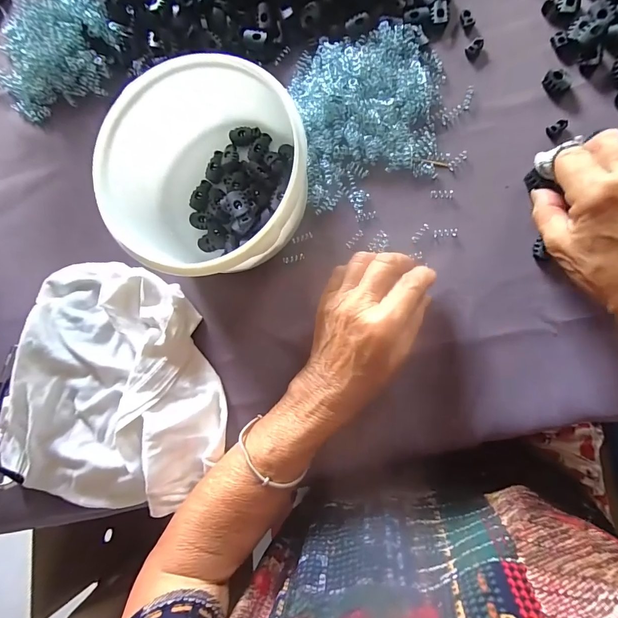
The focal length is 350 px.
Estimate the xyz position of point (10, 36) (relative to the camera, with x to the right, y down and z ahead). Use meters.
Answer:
(-0.307, -0.281, 0.365)

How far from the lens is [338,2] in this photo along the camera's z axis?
11.73 inches

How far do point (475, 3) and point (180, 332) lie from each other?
386mm

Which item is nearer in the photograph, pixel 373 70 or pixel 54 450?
pixel 373 70

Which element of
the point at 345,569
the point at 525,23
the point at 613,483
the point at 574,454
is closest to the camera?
the point at 345,569

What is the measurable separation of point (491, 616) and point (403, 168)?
0.30 metres

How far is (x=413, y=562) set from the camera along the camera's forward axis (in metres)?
0.24

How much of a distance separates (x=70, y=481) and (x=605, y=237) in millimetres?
449

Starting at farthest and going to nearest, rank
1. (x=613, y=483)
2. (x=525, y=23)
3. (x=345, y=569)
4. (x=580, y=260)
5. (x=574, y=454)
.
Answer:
(x=613, y=483), (x=574, y=454), (x=525, y=23), (x=345, y=569), (x=580, y=260)

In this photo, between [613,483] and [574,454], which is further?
[613,483]

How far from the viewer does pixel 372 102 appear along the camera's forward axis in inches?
11.46

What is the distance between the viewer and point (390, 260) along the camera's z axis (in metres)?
0.25

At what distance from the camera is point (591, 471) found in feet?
1.26

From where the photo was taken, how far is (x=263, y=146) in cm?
31.8

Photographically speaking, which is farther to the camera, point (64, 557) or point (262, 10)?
point (64, 557)

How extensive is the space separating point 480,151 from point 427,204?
6.3 cm

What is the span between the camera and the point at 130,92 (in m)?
0.27

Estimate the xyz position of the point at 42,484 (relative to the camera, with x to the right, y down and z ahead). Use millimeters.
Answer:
(-242, 159, 333)

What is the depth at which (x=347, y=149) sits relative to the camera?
302mm

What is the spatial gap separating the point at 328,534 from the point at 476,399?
0.519 ft

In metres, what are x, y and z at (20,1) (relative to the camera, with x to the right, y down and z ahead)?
(-0.298, -0.319, 0.365)

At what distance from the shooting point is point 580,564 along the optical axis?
0.704ft

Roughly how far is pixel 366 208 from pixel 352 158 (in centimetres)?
4.6
